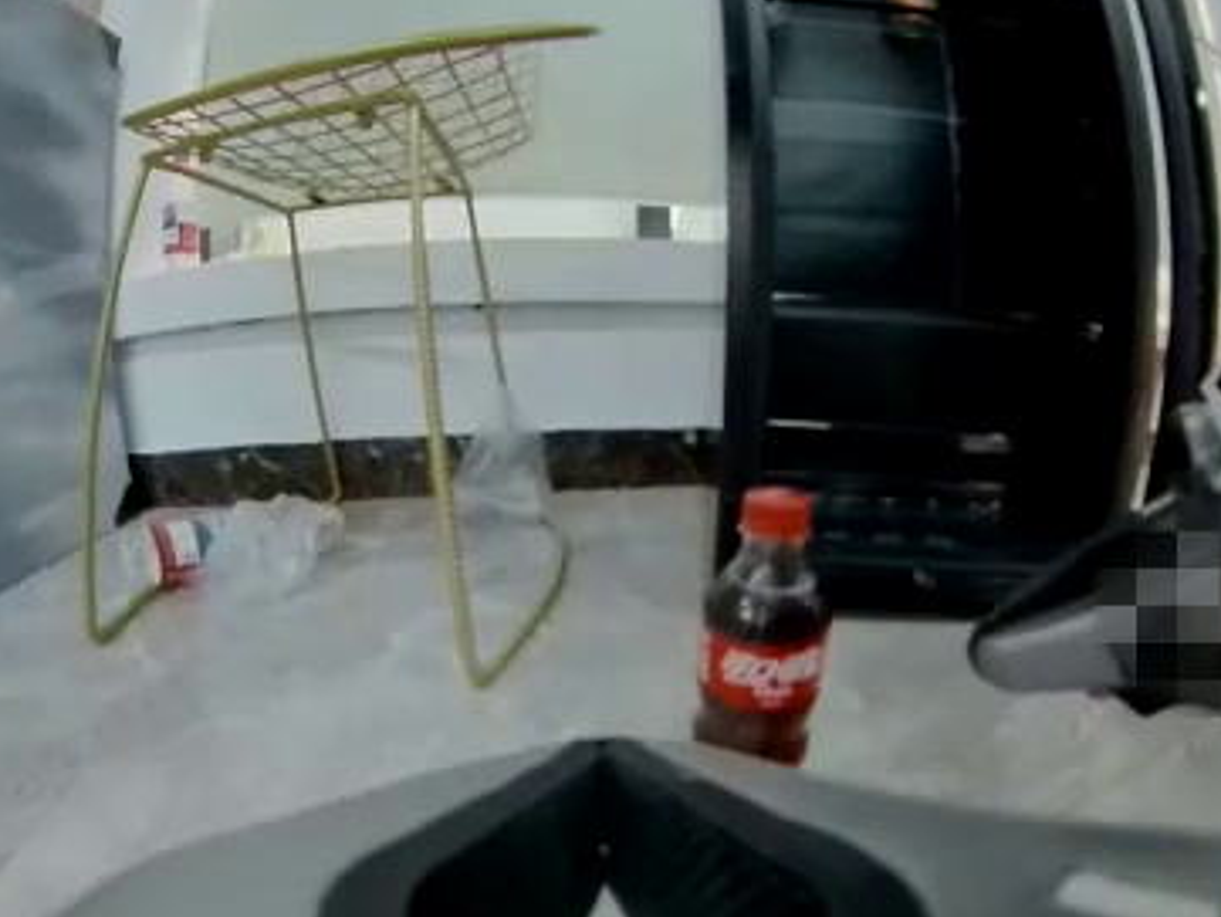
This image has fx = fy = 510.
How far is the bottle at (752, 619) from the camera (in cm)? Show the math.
Real size: about 5.2 cm
Edge pixels: (706, 613), (826, 631)
Size in the image = sqrt((826 - 706)^2 + (631 - 613)^2) = 121 px
Distance from the camera = focal length * real size / size in the image = 510 * 5.2 / 121 = 21.9 cm
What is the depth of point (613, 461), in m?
0.796
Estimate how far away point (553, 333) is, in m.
0.737
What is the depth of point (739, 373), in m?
0.362
